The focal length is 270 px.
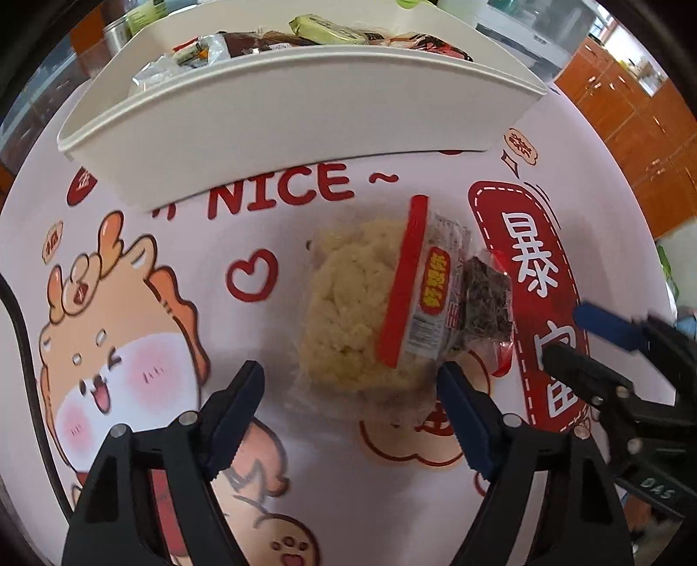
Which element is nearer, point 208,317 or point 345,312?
point 345,312

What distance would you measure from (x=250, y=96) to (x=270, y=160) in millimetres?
54

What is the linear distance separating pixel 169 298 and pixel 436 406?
16.1 cm

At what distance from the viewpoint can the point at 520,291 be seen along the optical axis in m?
0.158

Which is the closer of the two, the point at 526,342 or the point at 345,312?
the point at 345,312

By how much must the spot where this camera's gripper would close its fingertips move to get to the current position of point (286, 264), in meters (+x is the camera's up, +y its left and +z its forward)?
(0.052, 0.032, 0.012)

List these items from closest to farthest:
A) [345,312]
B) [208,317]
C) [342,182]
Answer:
[345,312] → [208,317] → [342,182]

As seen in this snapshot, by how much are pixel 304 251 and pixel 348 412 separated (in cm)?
8.9

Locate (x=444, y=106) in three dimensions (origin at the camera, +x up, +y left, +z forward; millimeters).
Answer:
(117, -61, 127)

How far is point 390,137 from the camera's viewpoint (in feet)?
0.505

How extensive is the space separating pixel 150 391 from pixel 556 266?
0.300 meters

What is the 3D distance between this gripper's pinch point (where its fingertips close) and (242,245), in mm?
87

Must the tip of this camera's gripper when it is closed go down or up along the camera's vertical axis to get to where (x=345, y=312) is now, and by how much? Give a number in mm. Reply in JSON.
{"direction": "up", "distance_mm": 28}

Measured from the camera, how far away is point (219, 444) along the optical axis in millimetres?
65

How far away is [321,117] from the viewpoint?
12.1 cm

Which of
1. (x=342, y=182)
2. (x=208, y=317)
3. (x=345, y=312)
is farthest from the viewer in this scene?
(x=342, y=182)

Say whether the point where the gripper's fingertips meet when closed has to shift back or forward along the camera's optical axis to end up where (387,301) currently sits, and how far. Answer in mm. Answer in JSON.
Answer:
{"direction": "back", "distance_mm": 26}

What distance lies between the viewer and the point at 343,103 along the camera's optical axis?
0.114 metres

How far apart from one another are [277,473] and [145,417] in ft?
0.268

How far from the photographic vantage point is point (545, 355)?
10.2 centimetres

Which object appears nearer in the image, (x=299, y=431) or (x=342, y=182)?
(x=299, y=431)

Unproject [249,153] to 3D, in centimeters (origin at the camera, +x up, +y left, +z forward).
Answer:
(8.1, 5.6, 13.1)

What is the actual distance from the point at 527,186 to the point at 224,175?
0.248 meters

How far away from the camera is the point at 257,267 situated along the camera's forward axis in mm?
140

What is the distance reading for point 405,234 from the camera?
11.3 centimetres

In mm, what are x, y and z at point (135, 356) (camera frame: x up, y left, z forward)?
(-36, 122, 117)

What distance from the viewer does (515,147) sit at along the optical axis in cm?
20.6
